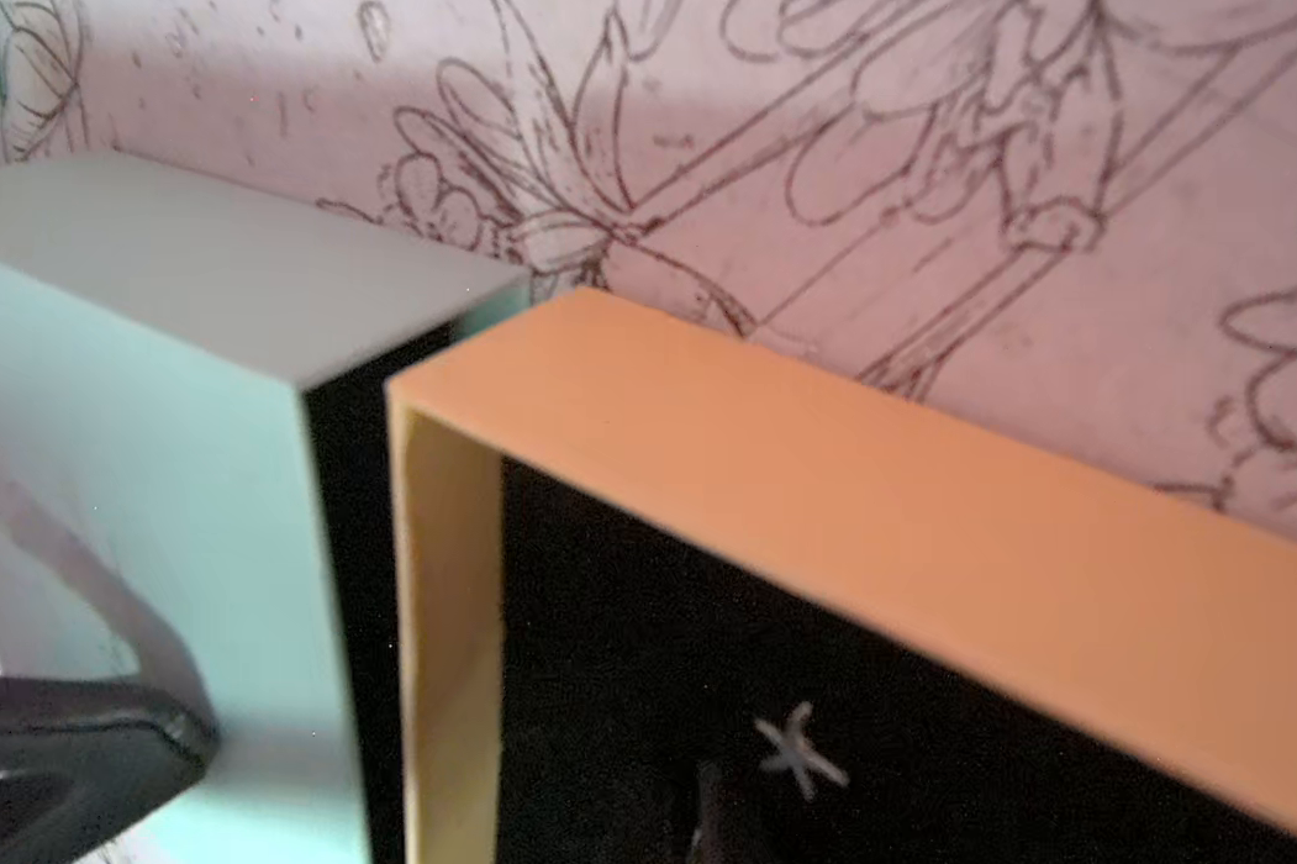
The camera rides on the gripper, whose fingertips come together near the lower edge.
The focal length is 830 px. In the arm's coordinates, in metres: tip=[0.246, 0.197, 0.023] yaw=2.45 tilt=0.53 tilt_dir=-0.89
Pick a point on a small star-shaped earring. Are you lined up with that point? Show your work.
Small star-shaped earring: pixel (797, 759)
Going straight down, the gripper lands at: (755, 710)
Offset right in the image: about 0.014 m
Offset up in the image: about 0.016 m (measured in the arm's xy plane; from this camera angle, the point appears below the landing spot)
Image right, in the arm's axes = (cos(yaw), sin(yaw)) = (cos(2.45), sin(2.45)) = (-0.770, 0.638)
Image up, in the arm's axes = (-sin(yaw), cos(yaw)) = (-0.638, -0.770)
Move = offset right * image right + offset up * image up = 0.014 * (-0.770, 0.638) + 0.016 * (-0.638, -0.770) = (-0.021, -0.003) m
New position = tip + move = (0.246, 0.197) + (-0.021, -0.003) = (0.225, 0.194) m
Length of the move = sqrt((-0.021)^2 + (-0.003)^2) = 0.021 m
Lined up (within 0.02 m)? 0.021 >= 0.02, so no
